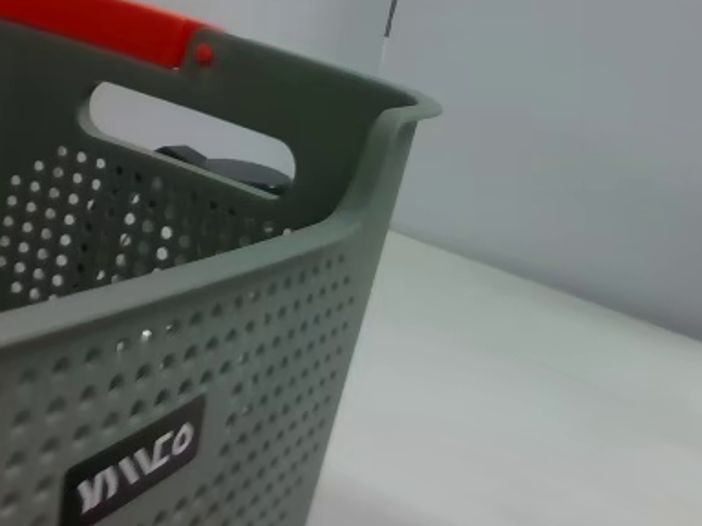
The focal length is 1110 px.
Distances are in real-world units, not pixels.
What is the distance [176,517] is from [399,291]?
0.495 m

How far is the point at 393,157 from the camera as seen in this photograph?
37.9 cm

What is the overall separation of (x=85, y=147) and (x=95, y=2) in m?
0.066

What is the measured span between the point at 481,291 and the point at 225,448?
532mm

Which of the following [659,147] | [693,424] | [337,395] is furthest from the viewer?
[659,147]

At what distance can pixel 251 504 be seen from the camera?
1.255 feet

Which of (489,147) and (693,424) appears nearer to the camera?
(693,424)

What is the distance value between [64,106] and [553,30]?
1.592 feet

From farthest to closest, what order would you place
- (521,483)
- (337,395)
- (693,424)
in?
1. (693,424)
2. (521,483)
3. (337,395)

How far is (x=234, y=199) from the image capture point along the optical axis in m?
0.486

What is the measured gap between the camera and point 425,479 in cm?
55.1

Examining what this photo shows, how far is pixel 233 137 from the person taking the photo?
796 mm

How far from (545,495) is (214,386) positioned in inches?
11.12

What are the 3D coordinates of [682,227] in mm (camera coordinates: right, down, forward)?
(264, -28, 877)

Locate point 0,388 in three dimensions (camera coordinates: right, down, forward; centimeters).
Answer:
(-7.4, 2.6, 24.3)

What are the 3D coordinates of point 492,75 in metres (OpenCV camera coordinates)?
(0.117, -0.156, 0.914)

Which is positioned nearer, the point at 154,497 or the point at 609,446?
the point at 154,497

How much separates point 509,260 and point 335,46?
0.236m

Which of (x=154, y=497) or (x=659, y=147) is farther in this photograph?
(x=659, y=147)

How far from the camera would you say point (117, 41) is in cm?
50.4

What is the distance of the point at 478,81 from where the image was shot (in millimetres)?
920

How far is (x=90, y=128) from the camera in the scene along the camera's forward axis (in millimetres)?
516

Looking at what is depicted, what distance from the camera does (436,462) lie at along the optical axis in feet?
1.871
